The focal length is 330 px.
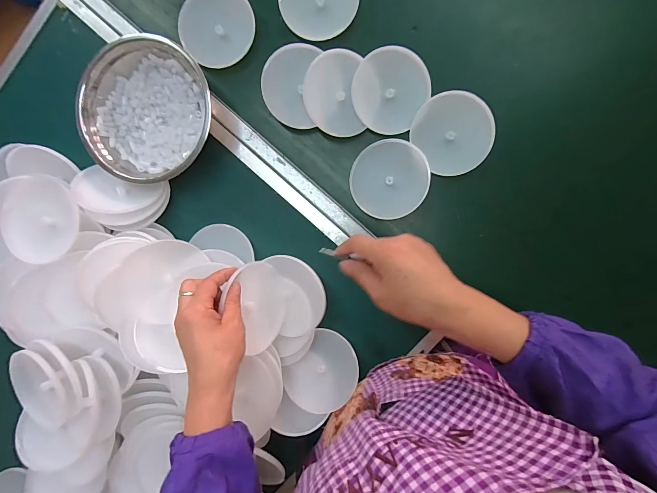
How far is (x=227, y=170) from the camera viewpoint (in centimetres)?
49.7

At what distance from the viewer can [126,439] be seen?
1.541 ft

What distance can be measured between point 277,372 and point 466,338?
0.249 metres

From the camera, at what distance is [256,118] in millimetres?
495

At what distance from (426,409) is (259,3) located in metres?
0.556

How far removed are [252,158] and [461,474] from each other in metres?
0.446

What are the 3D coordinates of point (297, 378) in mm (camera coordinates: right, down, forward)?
(-46, 194, 480)

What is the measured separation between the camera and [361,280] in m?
0.320

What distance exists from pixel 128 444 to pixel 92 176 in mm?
388

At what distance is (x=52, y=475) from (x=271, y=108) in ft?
1.954

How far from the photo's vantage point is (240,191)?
1.642 feet

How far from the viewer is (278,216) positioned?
497mm

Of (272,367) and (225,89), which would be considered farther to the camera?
(225,89)

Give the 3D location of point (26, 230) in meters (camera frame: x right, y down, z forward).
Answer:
(-0.403, -0.021, 0.434)

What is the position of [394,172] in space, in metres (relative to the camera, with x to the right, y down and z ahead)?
(0.096, -0.108, 0.473)

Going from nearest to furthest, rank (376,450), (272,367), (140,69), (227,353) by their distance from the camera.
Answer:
1. (376,450)
2. (227,353)
3. (272,367)
4. (140,69)

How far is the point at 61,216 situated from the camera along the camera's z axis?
440 mm

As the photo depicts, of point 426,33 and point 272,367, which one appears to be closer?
point 272,367

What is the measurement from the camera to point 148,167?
0.469 meters

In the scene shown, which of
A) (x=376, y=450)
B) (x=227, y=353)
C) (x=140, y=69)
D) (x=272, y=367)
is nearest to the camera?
(x=376, y=450)

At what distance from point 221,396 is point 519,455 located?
250 mm

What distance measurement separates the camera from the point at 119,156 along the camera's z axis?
48.1 cm

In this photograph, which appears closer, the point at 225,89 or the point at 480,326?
the point at 480,326
